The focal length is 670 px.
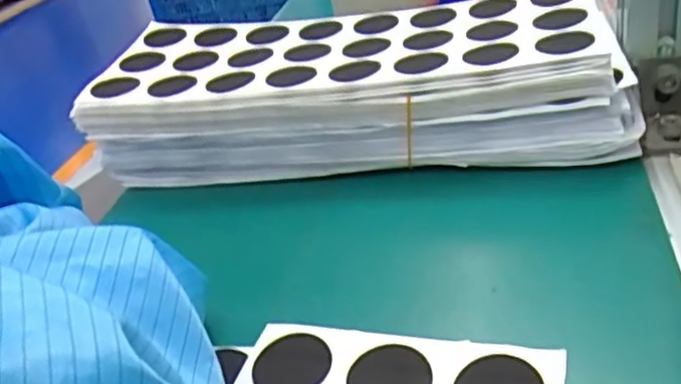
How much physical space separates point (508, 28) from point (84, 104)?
25.1 cm

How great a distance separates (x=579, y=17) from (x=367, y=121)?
132 mm

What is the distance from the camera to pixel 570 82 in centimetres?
33.2

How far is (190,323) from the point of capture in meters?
0.231

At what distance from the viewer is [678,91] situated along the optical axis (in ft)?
1.209

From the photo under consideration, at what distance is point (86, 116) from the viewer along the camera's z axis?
0.397 metres

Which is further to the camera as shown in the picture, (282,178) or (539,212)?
(282,178)

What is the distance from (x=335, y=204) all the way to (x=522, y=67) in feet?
0.400

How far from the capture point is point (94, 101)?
0.393 meters

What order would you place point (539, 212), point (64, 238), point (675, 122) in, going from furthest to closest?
1. point (675, 122)
2. point (539, 212)
3. point (64, 238)

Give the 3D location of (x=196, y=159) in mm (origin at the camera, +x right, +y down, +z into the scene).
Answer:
(-86, -19, 400)

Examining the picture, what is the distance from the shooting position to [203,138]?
39.0cm

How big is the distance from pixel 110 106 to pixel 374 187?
160mm

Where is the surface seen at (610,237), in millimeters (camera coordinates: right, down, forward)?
(125, 21, 307)

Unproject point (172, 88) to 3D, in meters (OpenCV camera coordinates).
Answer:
(-0.100, -0.061, 0.401)

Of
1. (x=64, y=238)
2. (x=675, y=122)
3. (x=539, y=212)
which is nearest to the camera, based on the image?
(x=64, y=238)

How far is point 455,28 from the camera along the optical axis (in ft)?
1.322

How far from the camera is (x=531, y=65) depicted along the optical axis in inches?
13.35

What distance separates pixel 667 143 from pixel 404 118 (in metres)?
0.142

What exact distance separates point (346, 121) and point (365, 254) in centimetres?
7.4

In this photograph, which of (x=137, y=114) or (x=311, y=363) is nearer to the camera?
(x=311, y=363)

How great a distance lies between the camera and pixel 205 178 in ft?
1.327
